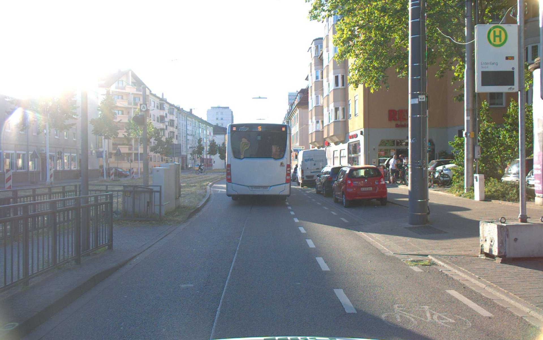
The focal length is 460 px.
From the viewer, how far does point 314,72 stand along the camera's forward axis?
2122 inches

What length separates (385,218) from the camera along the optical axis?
1289cm

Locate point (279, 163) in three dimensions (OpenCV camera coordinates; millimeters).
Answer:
(126, -153, 17311)

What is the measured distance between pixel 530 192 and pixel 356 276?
128 inches

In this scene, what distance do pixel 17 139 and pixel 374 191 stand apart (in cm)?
3905

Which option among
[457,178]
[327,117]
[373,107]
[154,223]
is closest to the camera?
[154,223]

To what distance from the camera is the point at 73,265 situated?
6.51 metres

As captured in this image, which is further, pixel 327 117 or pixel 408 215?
pixel 327 117

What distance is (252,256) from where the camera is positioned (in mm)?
7857

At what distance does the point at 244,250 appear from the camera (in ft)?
27.1

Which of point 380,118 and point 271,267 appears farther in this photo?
point 380,118

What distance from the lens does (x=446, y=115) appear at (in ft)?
114

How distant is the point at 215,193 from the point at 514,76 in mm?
19506

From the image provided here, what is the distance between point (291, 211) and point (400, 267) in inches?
347

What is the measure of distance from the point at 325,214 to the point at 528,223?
305 inches

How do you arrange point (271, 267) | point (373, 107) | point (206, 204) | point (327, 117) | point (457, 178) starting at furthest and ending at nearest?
point (327, 117) > point (373, 107) > point (457, 178) > point (206, 204) > point (271, 267)

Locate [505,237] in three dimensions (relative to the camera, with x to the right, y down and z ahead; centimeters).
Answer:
(359, 105, 713)

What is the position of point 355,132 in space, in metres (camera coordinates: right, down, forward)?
(6.47, -2.67, 37.32)

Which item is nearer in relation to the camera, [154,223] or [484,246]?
[484,246]

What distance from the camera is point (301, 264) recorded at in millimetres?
7199

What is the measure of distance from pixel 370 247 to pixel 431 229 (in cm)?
255

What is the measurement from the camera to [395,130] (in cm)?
3455

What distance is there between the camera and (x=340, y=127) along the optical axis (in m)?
41.1
